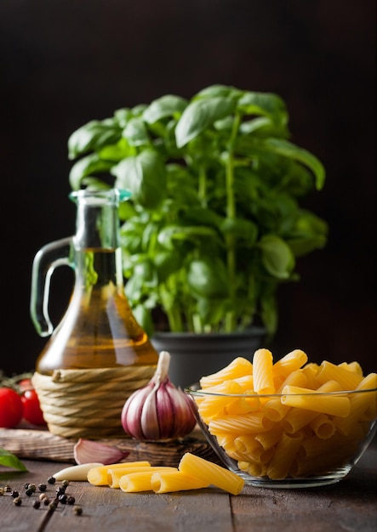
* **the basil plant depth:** 116.6 centimeters
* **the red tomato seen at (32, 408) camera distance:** 103.6 centimeters
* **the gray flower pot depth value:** 110.9 centimeters
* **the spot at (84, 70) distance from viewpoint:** 132.4 centimeters
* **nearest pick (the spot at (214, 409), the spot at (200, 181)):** the spot at (214, 409)
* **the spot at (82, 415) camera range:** 92.7 centimeters
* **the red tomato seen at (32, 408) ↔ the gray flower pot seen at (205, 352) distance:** 17.1 centimeters
